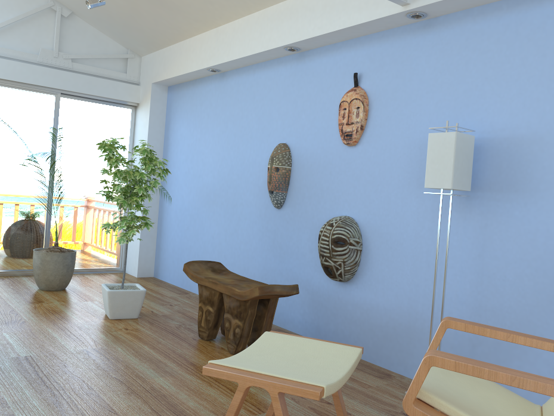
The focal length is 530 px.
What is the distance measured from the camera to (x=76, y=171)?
5948 mm

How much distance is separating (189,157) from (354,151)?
2.41 metres

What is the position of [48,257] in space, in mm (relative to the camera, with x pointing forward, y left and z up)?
(4870, 2084, -451)

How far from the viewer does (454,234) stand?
3019mm

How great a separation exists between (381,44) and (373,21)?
222 mm

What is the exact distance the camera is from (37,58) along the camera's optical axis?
18.2 feet

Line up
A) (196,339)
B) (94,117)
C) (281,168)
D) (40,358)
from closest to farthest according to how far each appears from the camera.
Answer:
(40,358)
(196,339)
(281,168)
(94,117)

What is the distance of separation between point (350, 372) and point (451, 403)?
0.49 m

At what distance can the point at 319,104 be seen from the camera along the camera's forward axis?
3993 millimetres

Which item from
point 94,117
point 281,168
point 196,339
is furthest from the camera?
point 94,117

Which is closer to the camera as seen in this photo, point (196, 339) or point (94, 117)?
point (196, 339)

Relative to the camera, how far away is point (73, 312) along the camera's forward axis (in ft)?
13.9

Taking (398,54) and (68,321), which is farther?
(68,321)

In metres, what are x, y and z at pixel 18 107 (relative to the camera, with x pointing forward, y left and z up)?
(5.50, 2.68, 1.04)

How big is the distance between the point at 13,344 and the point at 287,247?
6.59ft

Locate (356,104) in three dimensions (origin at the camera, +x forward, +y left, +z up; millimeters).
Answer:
(3625, -547, 711)

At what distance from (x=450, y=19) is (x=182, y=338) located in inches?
107

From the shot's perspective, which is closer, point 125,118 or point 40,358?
point 40,358

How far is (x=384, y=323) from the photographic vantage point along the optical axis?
3.40 meters

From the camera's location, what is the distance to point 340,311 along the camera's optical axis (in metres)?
3.72

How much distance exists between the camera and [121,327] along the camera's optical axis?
3.89m

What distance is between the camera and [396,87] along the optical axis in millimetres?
3405

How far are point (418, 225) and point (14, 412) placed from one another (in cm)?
234
